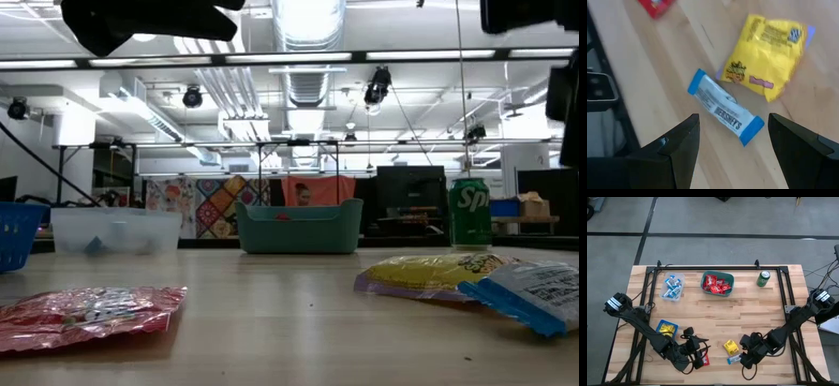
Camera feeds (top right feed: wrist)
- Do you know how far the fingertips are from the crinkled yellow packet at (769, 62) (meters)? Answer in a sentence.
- From the fingertips, the distance to the crinkled yellow packet at (769, 62) comes to 0.065 meters.
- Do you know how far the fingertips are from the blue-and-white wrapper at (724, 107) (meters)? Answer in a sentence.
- From the fingertips, the distance to the blue-and-white wrapper at (724, 107) comes to 0.064 meters.
